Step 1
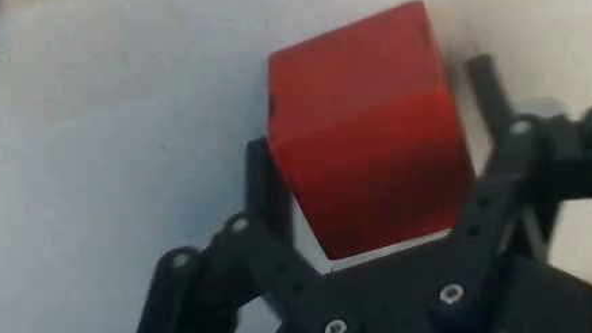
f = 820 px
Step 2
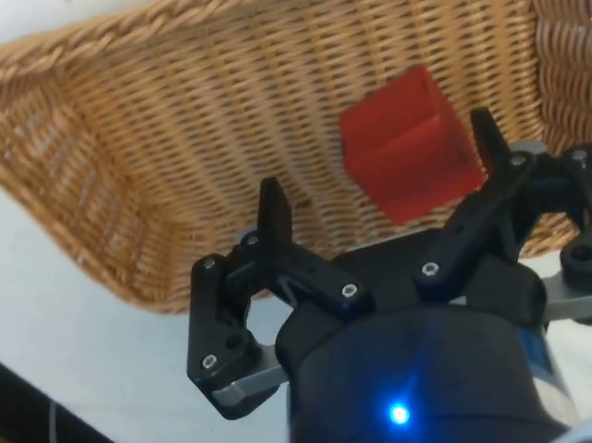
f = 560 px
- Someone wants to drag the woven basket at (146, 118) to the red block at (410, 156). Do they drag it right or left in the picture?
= right
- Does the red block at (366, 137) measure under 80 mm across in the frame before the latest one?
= Yes
